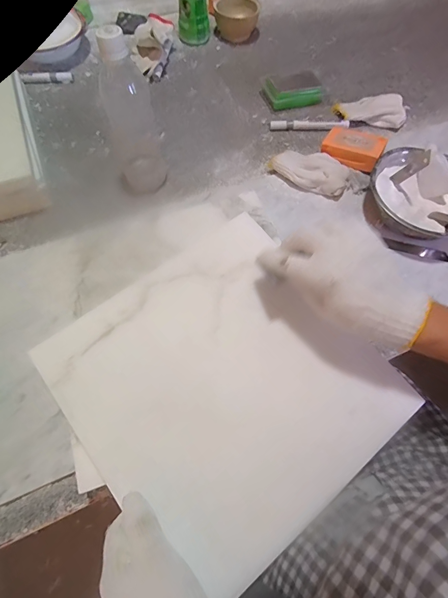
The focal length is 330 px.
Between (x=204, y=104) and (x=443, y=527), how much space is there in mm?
688

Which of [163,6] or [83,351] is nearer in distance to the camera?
[83,351]

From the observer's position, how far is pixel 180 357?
0.375 metres

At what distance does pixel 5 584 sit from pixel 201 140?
1204 millimetres

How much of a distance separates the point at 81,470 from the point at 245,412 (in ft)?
0.566

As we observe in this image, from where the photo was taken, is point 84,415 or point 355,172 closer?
point 84,415

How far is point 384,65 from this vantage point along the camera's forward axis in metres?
0.686

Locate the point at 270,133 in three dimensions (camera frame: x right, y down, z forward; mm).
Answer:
(84, -298, 603)

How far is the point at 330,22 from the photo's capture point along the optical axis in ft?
2.447

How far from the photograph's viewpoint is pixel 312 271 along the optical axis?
30.7 centimetres

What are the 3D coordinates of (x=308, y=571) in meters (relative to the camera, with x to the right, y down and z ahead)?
(0.075, 0.242, 0.297)

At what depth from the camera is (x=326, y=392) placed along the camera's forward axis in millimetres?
368

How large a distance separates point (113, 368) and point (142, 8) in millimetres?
828

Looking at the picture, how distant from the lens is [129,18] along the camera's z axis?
739 mm

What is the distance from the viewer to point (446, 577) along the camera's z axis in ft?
0.509

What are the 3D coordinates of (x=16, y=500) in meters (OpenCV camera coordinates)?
(-0.212, 0.206, 0.342)

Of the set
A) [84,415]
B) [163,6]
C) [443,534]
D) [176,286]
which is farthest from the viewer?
[163,6]

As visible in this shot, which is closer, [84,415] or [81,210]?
[84,415]

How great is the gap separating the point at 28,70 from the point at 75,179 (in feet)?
0.980

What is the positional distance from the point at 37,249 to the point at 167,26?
1.730 ft

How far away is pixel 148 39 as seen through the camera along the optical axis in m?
0.639

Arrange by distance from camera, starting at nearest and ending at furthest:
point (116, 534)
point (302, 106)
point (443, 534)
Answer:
point (443, 534) → point (116, 534) → point (302, 106)

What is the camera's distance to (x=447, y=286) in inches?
18.00
